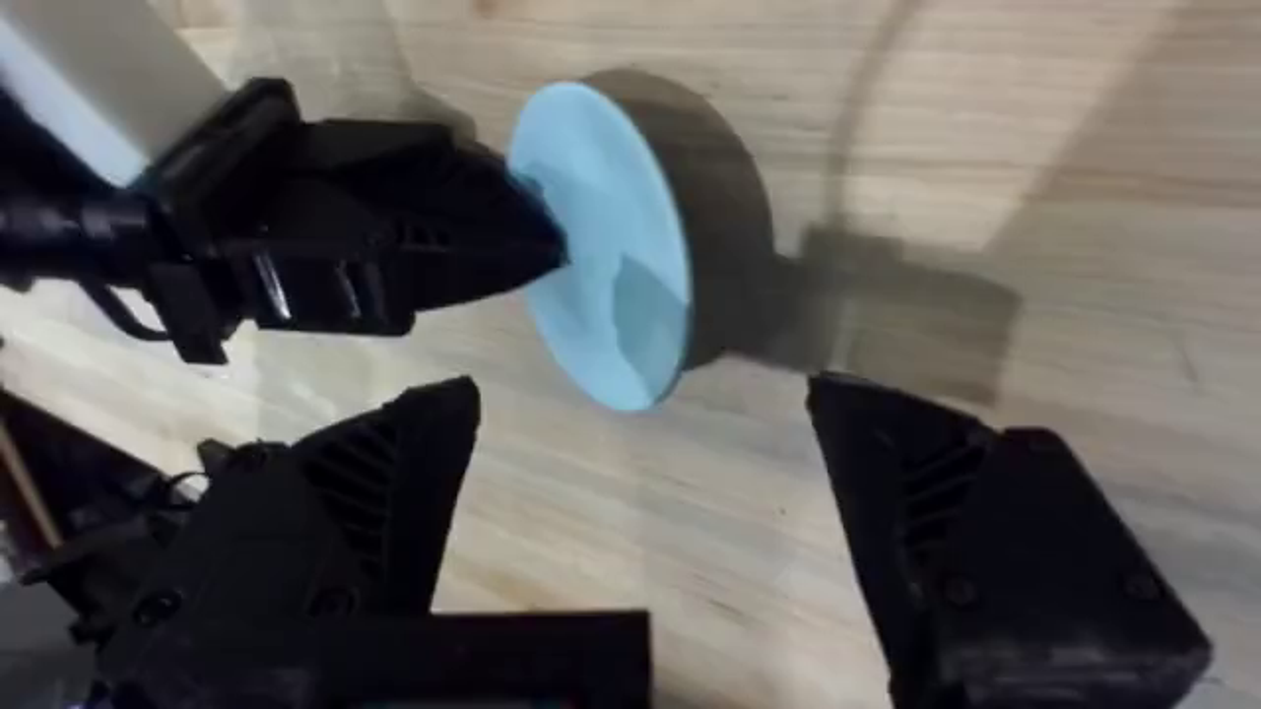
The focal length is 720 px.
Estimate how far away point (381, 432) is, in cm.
16.1
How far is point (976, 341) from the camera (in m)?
0.22
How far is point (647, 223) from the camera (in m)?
0.22
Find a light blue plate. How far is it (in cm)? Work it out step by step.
Pixel: (611, 304)
Edges: (581, 84), (625, 408)
Span in pixels = √((625 - 581)² + (408 - 84)²) = 327 px
Physical span ≈ 11.0 cm
Distance = focal length · physical span / span in pixels = 720 · 11.0 / 327 = 24.2 cm
